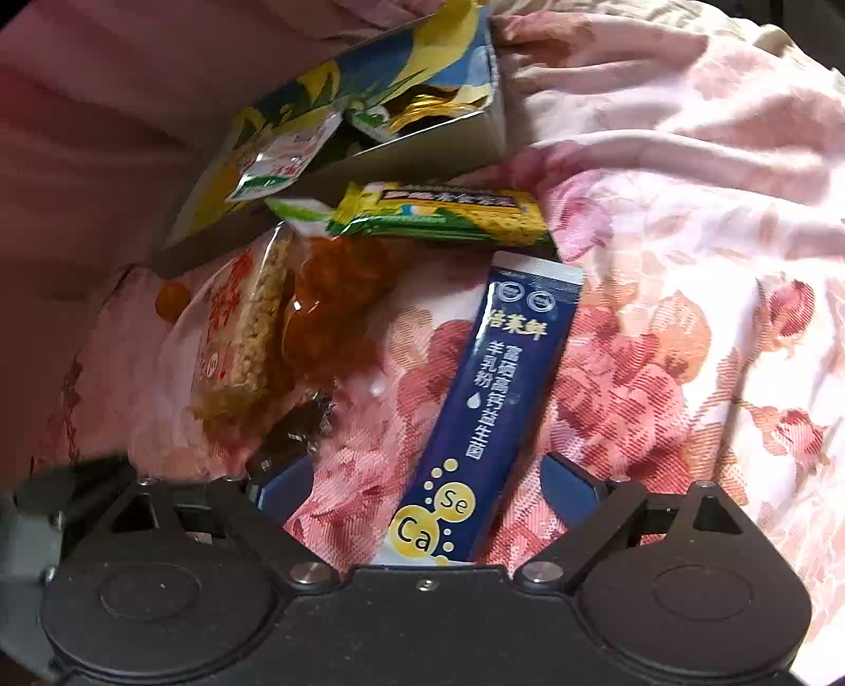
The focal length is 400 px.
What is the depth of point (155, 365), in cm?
26.7
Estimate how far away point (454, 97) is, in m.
0.225
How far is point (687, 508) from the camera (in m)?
0.071
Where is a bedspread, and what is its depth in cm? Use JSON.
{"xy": [713, 185], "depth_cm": 16.2}
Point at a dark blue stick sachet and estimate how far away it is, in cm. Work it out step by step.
Location: (507, 380)
Endpoints: (446, 397), (533, 430)
Span in the image = sqrt((533 - 446)^2 + (430 - 397)^2) = 93 px
Physical span ≈ 3.9 cm
Depth = focal length * physical span / span in the image = 400 * 3.9 / 93 = 16.8 cm
